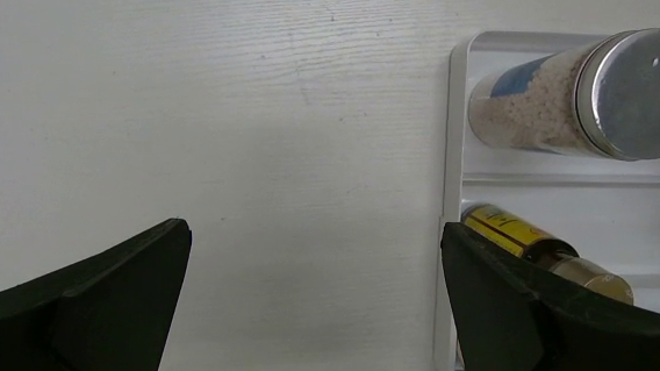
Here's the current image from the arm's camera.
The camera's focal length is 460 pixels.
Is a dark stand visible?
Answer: No.
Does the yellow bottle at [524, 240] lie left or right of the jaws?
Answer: Right.
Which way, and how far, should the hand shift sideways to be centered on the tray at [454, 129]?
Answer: Right: 9.6 cm.
